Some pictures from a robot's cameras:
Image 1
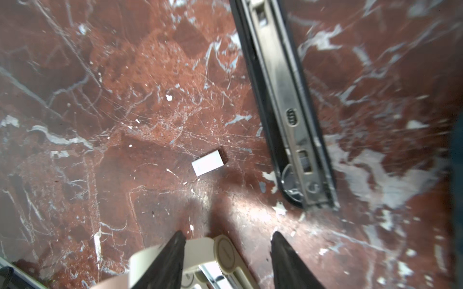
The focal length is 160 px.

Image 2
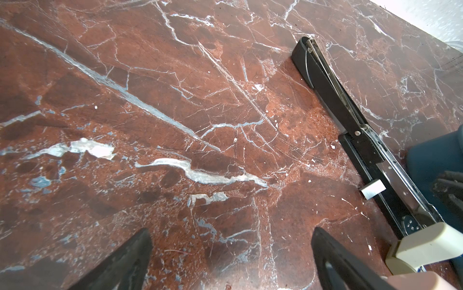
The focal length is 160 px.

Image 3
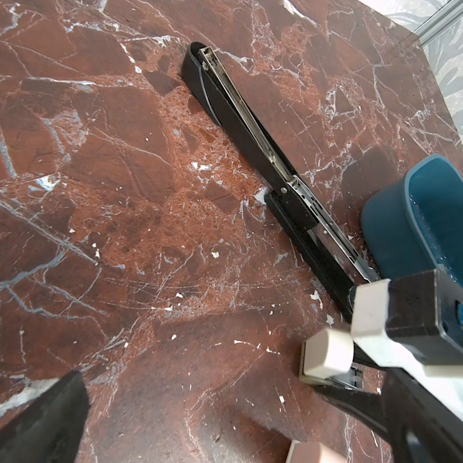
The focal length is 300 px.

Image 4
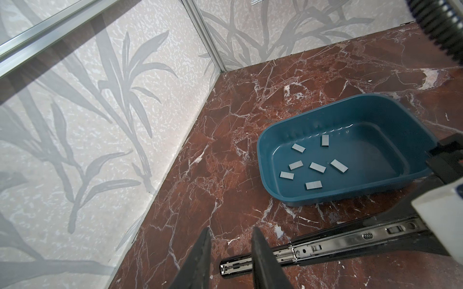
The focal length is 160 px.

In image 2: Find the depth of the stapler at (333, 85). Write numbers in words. twenty-two centimetres
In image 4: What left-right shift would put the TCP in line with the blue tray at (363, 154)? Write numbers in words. twenty-five centimetres to the right
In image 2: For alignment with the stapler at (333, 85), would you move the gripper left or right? right
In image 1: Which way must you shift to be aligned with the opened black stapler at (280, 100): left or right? right
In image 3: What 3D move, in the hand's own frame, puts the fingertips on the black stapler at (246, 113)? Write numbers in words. two centimetres to the right / five centimetres up / twenty-one centimetres forward
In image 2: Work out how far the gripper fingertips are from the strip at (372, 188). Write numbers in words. twenty-one centimetres
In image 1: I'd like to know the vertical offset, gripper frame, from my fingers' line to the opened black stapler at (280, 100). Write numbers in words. seven centimetres up
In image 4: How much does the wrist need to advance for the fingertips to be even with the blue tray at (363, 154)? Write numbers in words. twenty centimetres
